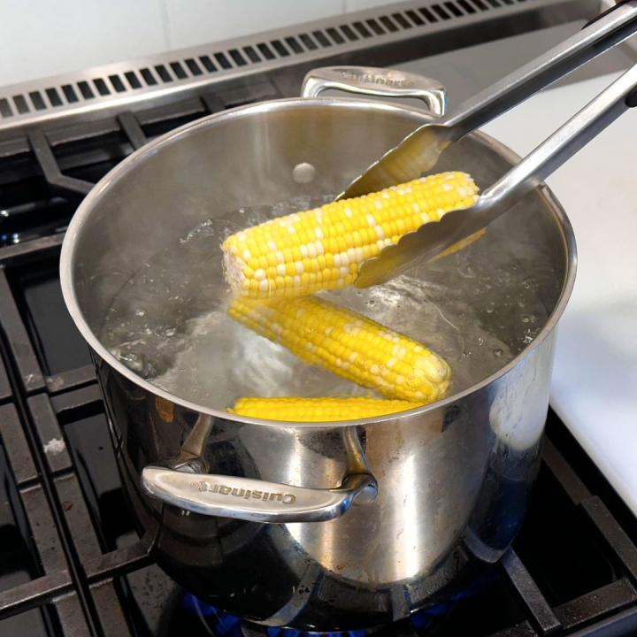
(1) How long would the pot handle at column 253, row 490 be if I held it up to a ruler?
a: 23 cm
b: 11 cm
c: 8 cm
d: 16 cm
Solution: b
